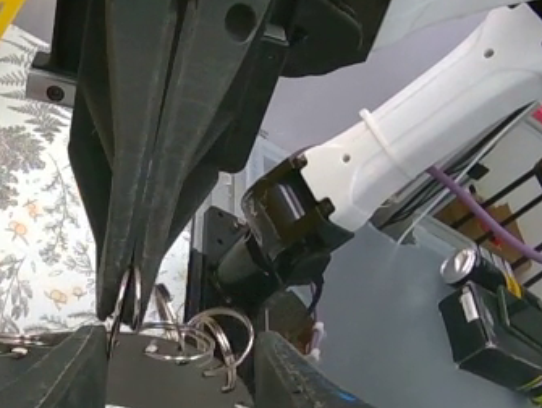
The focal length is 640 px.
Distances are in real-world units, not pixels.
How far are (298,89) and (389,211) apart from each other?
0.208m

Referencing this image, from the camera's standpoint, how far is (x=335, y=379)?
24.67 inches

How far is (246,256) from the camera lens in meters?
0.569

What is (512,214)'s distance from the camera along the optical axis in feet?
8.598

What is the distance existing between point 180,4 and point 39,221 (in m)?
0.400

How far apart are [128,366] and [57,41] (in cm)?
11.1

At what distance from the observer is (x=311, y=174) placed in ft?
1.710

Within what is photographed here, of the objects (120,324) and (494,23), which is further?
(494,23)

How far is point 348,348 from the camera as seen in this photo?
67.2cm

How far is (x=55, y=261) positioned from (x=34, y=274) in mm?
25

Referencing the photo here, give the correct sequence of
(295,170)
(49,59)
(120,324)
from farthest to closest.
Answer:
(295,170) > (49,59) > (120,324)

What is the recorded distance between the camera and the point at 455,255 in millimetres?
890

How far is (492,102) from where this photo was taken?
472 mm

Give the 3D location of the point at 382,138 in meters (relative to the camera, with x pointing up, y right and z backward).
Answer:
(0.048, 0.083, -0.502)

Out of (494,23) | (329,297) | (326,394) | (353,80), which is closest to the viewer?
(326,394)

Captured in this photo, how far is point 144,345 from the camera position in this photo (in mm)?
156

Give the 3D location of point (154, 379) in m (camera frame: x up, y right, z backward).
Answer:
(-0.046, -0.030, -0.160)

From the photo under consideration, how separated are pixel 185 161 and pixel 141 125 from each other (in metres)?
0.014

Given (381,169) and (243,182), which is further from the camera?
(243,182)

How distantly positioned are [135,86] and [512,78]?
366 mm

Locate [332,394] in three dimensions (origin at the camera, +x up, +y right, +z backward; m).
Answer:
(-0.030, 0.010, -0.100)

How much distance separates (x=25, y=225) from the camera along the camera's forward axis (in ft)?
1.659
